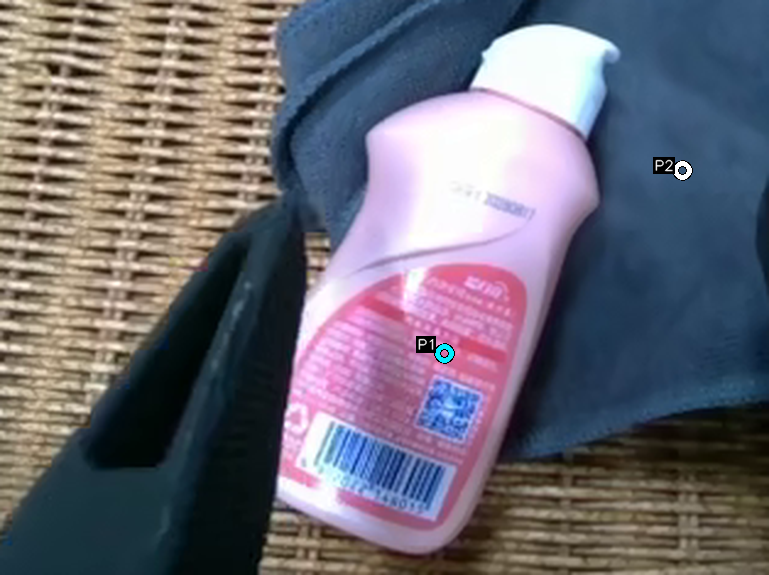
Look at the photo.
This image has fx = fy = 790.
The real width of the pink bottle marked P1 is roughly 45 mm.
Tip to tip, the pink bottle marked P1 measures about 113 mm.
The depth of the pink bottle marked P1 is 159 mm.
